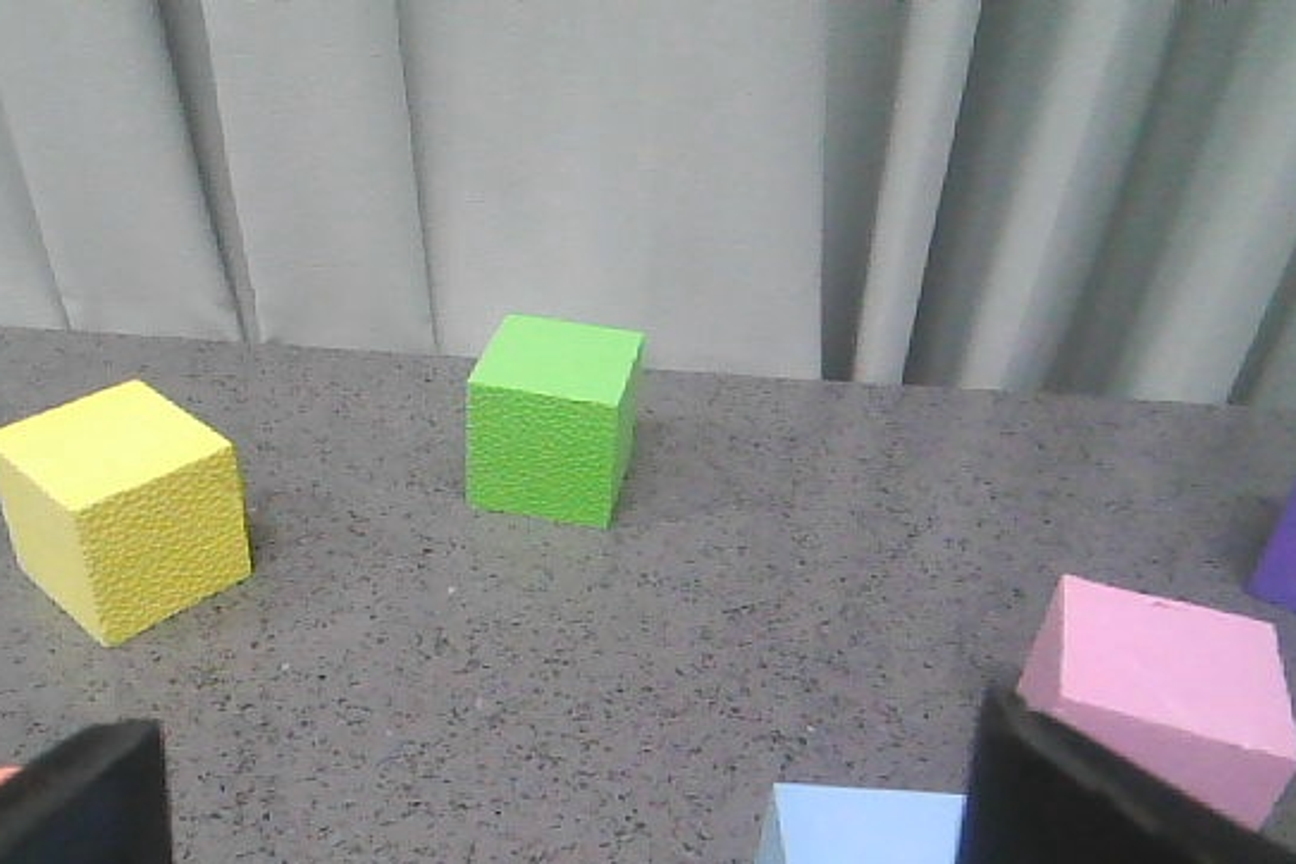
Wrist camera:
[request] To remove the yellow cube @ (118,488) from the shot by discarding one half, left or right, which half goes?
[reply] left
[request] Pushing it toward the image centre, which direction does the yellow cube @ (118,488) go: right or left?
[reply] right
